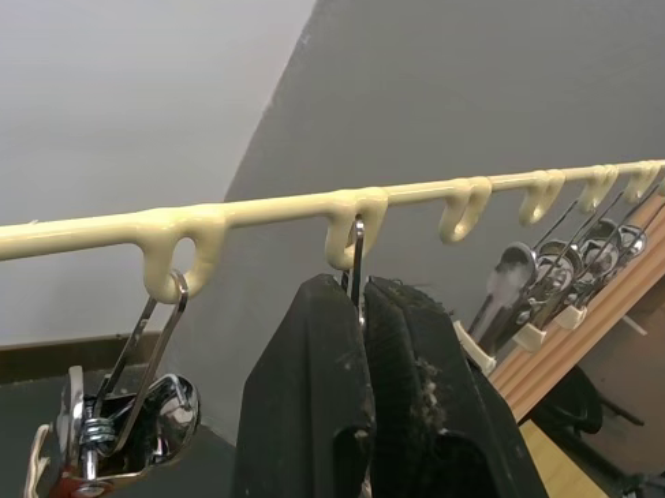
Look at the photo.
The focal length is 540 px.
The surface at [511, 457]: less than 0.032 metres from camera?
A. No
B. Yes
A.
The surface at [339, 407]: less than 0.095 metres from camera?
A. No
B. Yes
B.
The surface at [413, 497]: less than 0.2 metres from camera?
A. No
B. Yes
B.
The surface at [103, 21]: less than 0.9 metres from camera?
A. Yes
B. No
A.
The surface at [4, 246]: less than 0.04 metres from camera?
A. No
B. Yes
A.
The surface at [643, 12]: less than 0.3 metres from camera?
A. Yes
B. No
B.
